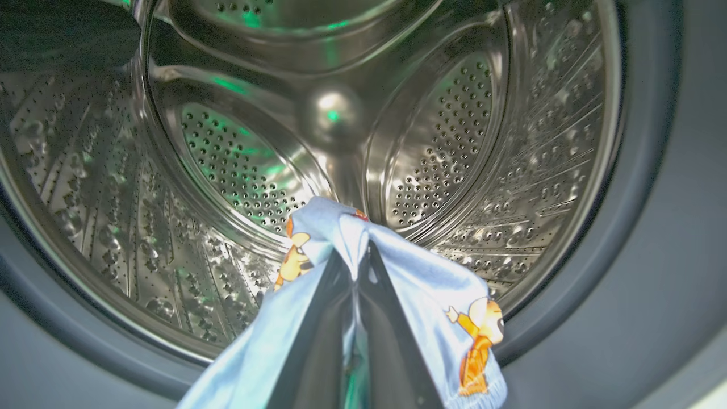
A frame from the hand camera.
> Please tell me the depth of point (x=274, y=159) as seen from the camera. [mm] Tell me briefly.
Looks like 435 millimetres.
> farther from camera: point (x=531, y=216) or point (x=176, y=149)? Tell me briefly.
Point (x=176, y=149) is further.
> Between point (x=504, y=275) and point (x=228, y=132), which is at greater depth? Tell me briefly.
Point (x=228, y=132) is deeper.
